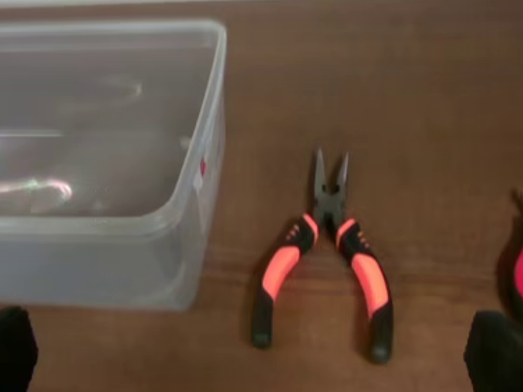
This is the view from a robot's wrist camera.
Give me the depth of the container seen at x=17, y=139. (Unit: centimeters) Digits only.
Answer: 39.4
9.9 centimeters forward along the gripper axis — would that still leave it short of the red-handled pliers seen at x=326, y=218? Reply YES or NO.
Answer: YES
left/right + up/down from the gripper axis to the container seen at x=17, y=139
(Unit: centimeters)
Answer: left by 20.5, then down by 7.1
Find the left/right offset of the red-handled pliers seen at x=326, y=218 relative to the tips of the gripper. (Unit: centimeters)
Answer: right by 5.0
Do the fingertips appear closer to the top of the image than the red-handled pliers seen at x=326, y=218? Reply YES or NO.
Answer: NO
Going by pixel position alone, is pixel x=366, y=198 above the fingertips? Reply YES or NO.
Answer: YES
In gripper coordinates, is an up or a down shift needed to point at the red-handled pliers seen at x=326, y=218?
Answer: down
